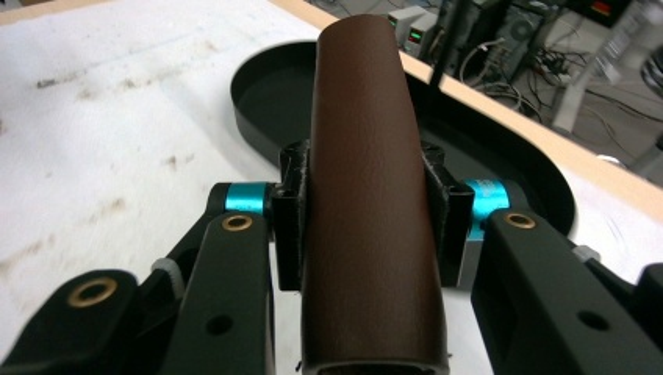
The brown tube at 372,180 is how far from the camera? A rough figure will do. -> 9 cm from the camera.
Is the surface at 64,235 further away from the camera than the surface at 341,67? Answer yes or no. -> Yes.
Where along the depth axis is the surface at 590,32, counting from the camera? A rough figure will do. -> It's about 195 cm away.
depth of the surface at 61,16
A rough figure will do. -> Roughly 40 cm.
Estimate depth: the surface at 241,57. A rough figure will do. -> About 37 cm from the camera.
